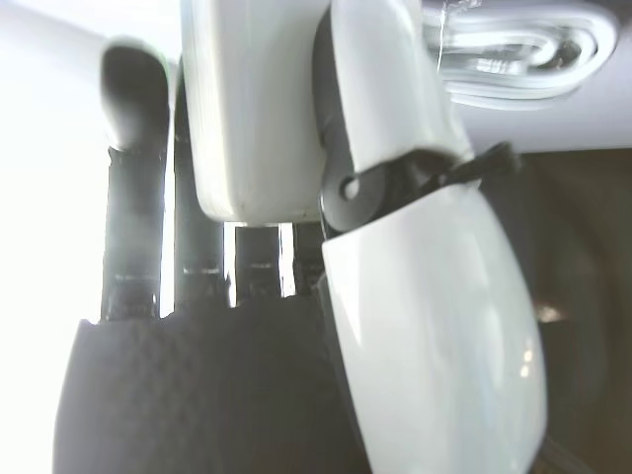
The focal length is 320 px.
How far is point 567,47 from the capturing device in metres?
0.183

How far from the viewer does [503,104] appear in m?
0.216

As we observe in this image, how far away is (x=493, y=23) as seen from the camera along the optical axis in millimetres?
168

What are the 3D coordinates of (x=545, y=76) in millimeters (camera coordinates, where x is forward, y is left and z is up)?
(197, -149, 111)

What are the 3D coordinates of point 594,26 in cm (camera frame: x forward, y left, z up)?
(16.6, -15.6, 12.4)

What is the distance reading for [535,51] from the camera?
0.611 ft

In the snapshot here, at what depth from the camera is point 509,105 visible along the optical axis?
216mm

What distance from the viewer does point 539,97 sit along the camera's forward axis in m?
0.207

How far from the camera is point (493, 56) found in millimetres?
194

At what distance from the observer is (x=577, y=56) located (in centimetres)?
18.6

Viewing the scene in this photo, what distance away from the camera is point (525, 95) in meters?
0.208
